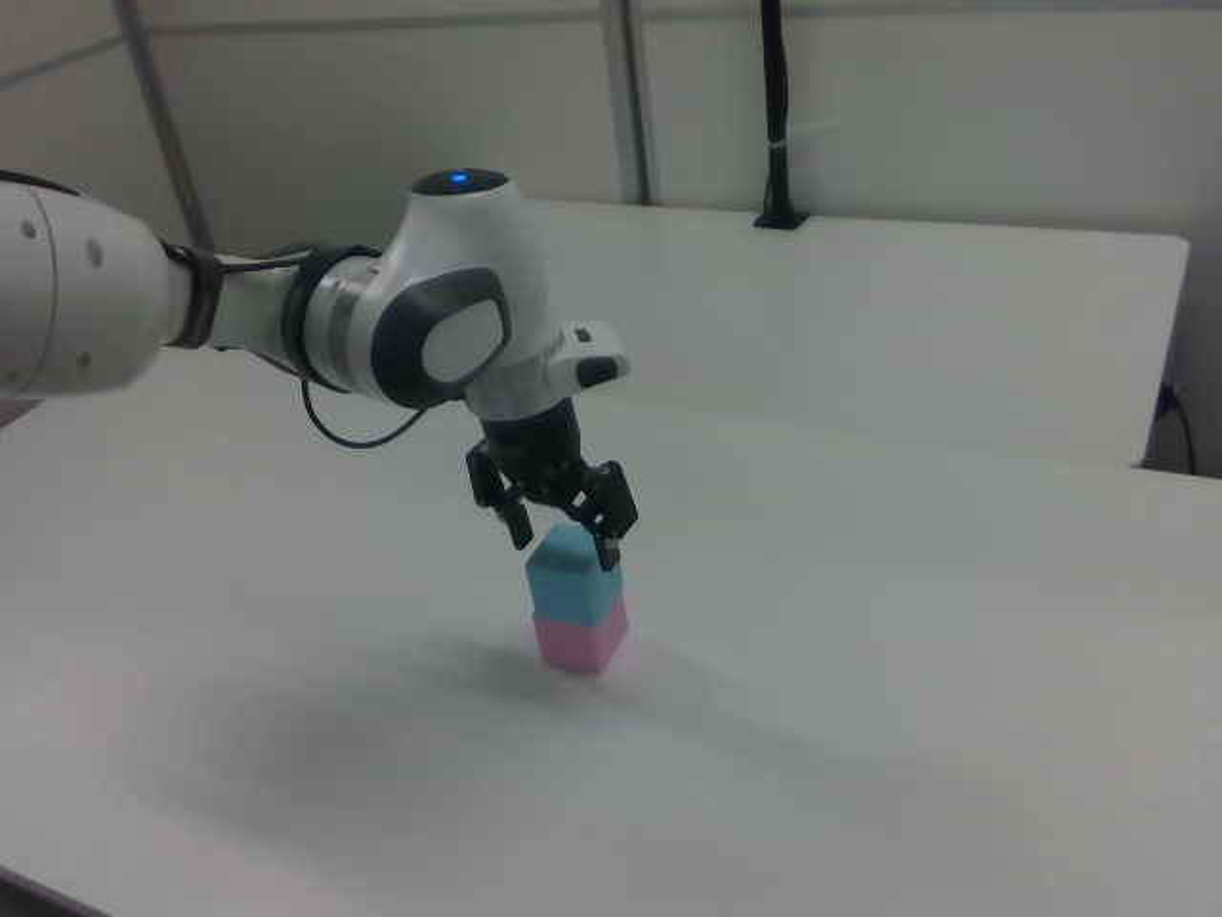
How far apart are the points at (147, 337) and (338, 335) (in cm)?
17.1
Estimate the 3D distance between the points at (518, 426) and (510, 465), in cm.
3.8
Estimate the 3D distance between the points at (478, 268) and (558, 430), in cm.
16.1
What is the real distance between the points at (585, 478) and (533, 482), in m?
0.050
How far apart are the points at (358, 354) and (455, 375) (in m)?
0.065
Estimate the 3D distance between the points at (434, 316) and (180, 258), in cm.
16.3
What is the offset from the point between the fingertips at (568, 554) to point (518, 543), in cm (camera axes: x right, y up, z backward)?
-4.4, 0.9, -1.1
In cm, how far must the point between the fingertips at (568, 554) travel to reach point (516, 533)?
4.9
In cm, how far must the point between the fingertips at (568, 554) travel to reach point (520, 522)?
5.1
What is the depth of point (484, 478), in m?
0.980
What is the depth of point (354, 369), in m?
0.767
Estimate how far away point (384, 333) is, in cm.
74.4
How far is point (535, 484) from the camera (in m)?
0.946
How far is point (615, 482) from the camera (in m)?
0.916
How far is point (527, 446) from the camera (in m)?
0.890
